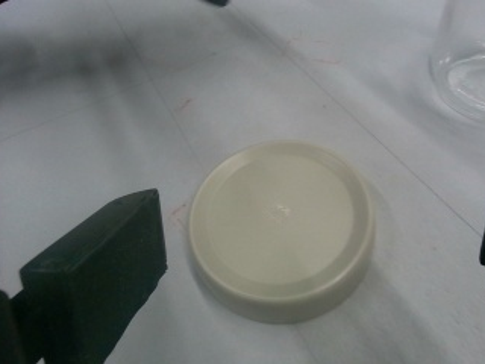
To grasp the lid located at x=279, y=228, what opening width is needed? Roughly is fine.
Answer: Probably around 8cm.
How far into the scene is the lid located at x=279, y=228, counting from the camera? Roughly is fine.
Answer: The lid located at x=279, y=228 sits about 14cm away.
